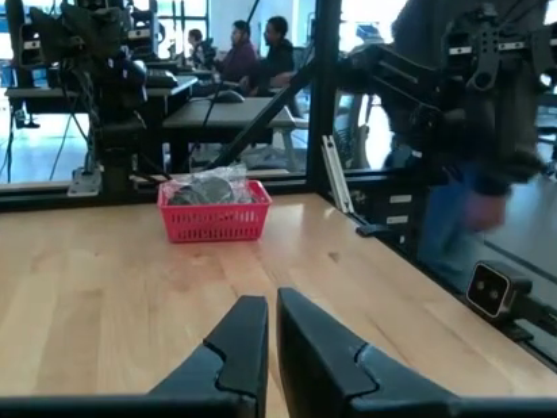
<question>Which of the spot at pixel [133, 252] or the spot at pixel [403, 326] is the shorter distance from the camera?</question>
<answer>the spot at pixel [403, 326]</answer>
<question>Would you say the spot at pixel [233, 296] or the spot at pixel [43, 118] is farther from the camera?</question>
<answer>the spot at pixel [43, 118]</answer>
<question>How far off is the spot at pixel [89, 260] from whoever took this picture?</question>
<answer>approximately 52.4cm</answer>
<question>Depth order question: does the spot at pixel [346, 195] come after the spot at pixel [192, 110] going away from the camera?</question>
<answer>no</answer>
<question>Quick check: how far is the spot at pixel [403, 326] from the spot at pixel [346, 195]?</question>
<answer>approximately 35.2cm</answer>
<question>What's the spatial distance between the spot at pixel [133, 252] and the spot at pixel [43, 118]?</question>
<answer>approximately 88.9cm</answer>
